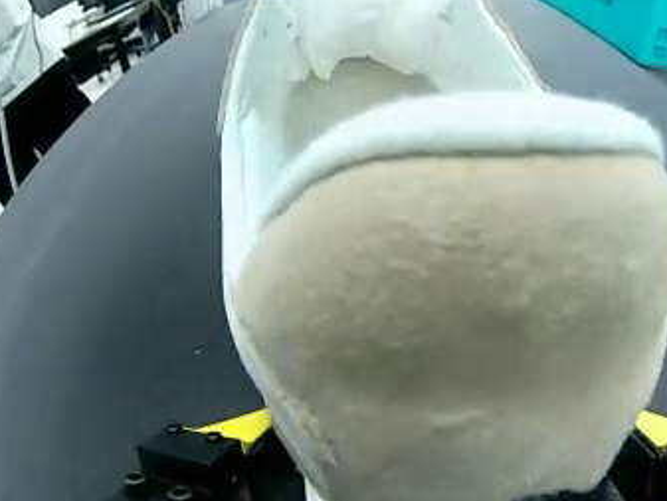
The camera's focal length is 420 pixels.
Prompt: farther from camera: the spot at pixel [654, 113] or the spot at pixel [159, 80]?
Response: spot at pixel [159, 80]

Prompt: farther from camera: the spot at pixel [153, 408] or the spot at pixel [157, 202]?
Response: spot at pixel [157, 202]

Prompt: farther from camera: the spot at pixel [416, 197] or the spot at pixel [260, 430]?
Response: spot at pixel [260, 430]

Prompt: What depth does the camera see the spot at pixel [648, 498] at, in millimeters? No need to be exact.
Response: 56

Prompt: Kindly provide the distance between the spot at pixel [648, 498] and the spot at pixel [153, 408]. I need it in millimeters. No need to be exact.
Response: 167

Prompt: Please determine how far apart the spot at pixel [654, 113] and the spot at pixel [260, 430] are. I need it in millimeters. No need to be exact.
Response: 345

